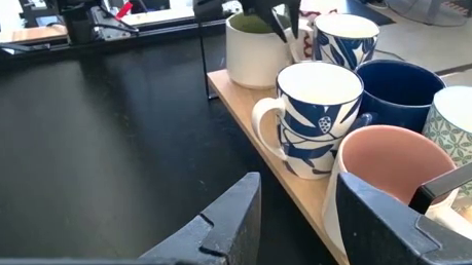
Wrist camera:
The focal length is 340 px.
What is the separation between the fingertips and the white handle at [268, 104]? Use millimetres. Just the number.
202
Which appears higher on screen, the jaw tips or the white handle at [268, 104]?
the white handle at [268, 104]
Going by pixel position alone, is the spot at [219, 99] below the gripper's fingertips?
no
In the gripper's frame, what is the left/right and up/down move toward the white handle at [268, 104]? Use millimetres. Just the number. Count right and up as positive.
[-15, -24]
